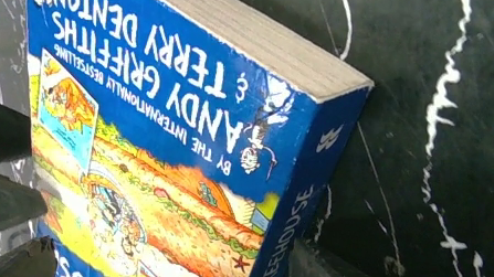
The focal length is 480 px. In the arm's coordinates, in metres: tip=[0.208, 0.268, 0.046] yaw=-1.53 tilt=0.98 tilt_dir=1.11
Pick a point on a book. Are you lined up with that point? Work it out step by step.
Book: pixel (195, 106)
Spot straight below the gripper: (192, 238)
Error right in the picture ≈ 0.002 m
Error up in the picture ≈ 0.045 m
Picture right, in the arm's axes = (cos(yaw), sin(yaw)) = (cos(-1.53), sin(-1.53)) = (0.041, -0.999)
Picture up, in the arm's axes = (-sin(yaw), cos(yaw)) = (0.999, 0.041)
Move = error right × picture right + error up × picture up = 0.002 × (0.041, -0.999) + 0.045 × (0.999, 0.041) = (0.045, 0.000) m
New position = tip + move = (0.208, 0.268) + (0.045, 0.000) = (0.253, 0.268) m
Distance to move = √(0.045² + 0.000²) = 0.045 m
Lined up (within 0.02 m)? 0.045 ≥ 0.02, so no
